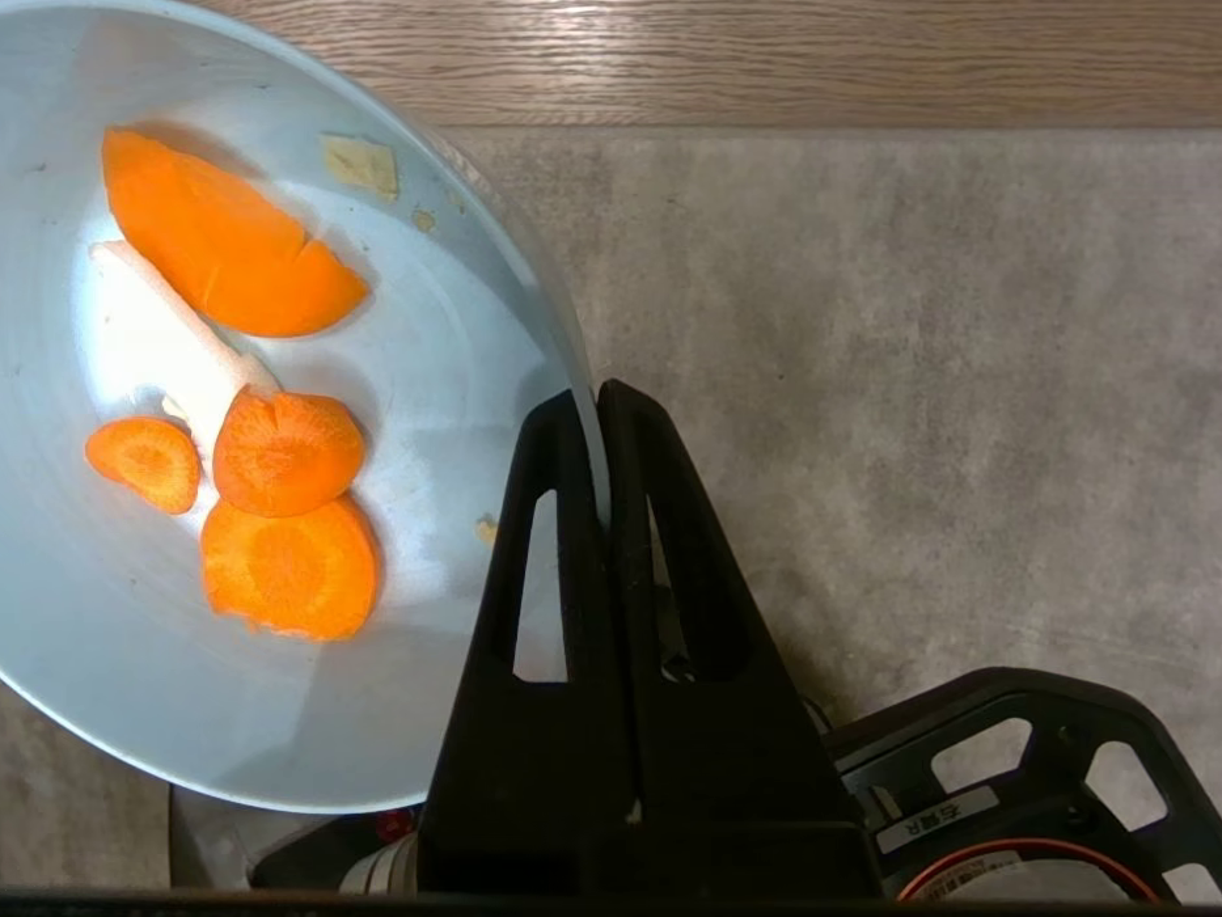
Operator: Quick check: width of the scraps near (262, 432)?
Robot: ~24 millimetres.
Operator: If I'm looking through this camera, how far away is the dish near (13, 303)?
Robot: ~139 millimetres.
Operator: depth of the scraps near (262, 432)
Robot: ~140 millimetres.
